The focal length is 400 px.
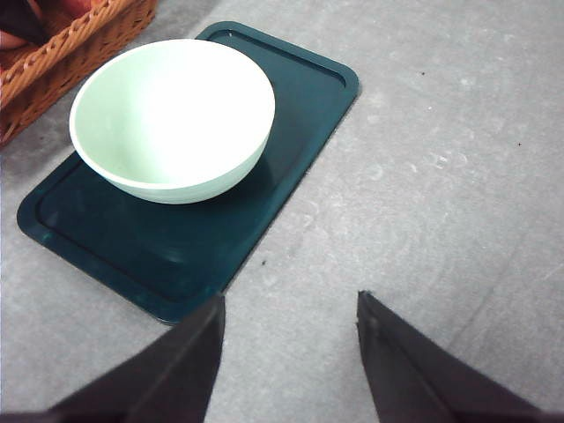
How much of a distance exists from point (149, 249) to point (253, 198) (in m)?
0.083

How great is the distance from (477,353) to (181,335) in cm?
22.2

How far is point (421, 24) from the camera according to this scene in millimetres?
412

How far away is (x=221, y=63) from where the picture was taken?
11.68 inches

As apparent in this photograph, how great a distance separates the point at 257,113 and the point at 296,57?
12.4cm

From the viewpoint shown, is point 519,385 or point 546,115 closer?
point 519,385

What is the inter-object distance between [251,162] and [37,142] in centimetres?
19.0

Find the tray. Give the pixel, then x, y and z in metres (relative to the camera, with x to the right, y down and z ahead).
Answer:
(168, 265), at (-0.083, 0.038, 0.274)

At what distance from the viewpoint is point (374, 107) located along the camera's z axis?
1.163 ft

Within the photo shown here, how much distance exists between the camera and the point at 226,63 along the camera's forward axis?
294mm

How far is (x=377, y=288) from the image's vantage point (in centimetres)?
27.3

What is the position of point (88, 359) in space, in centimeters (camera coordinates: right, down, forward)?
(-12.3, 9.2, 24.6)

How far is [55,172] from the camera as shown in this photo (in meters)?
0.308

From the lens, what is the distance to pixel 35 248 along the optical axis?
0.281 meters

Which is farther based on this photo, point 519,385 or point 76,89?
point 76,89

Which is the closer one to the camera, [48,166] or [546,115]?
[48,166]

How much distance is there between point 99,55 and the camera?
356mm

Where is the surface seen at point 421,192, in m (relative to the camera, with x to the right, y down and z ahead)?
(0.103, -0.014, 0.312)
